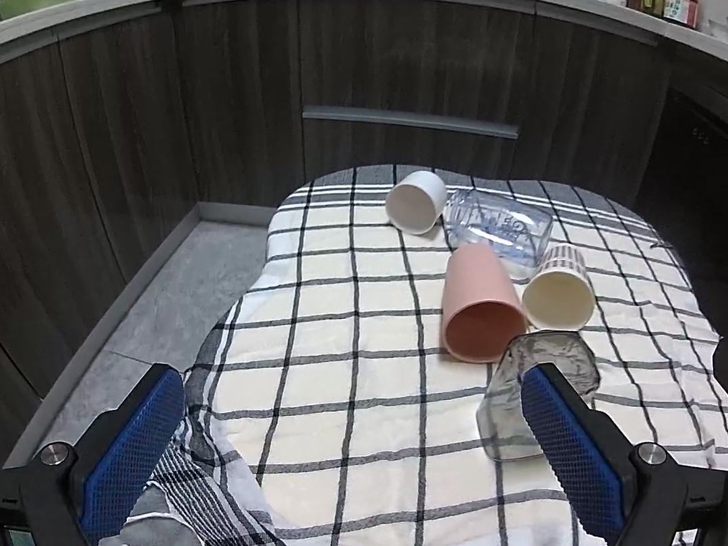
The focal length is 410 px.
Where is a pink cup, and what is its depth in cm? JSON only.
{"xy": [482, 320], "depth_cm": 35.5}
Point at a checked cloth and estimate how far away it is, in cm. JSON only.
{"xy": [329, 427], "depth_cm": 30.3}
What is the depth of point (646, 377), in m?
0.32
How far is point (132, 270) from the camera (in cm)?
102.7
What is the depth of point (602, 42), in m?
0.81
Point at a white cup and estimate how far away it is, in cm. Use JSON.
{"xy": [415, 204], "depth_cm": 49.8}
